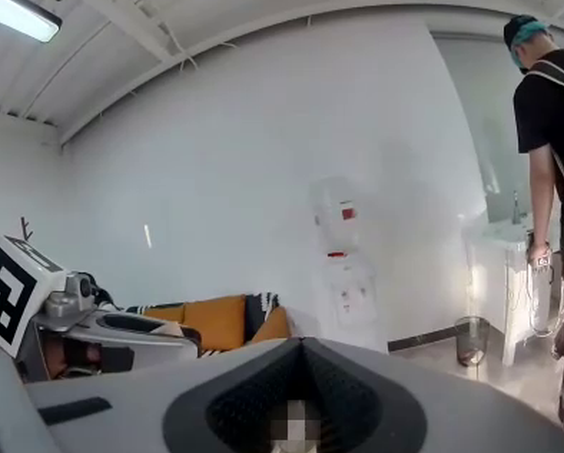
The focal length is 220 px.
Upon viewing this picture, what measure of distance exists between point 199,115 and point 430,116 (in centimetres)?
155.2

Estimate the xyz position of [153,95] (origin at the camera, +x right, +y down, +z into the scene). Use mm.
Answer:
(-1062, -1065, 1530)

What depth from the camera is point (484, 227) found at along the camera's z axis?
1046mm

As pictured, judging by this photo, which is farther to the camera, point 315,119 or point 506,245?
point 315,119

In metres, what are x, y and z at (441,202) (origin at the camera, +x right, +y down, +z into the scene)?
(0.974, -0.158, 1.121)

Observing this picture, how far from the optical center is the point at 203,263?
1.47m

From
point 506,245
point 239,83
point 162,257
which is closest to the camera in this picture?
point 506,245

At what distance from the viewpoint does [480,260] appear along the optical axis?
0.96m

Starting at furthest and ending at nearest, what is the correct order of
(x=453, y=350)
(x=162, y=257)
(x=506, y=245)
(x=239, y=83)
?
(x=162, y=257) > (x=239, y=83) > (x=453, y=350) > (x=506, y=245)

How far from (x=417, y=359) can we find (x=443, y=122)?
5.079ft

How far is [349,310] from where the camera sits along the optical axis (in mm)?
1024

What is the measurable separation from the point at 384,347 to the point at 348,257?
1.802ft

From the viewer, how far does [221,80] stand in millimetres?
1398

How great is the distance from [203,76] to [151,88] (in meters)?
0.52

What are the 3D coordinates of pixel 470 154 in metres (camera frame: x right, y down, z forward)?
(1.189, -0.489, 1.058)

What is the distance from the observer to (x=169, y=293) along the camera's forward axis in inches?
61.20

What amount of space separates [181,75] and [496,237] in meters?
2.40

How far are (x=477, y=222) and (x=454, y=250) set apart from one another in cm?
24.3

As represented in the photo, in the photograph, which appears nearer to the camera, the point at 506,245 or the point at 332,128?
the point at 506,245

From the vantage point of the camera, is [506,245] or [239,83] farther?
[239,83]

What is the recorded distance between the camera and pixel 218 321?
1254 mm

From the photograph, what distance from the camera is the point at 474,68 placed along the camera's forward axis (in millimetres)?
1091

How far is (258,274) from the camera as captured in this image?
4.565 ft
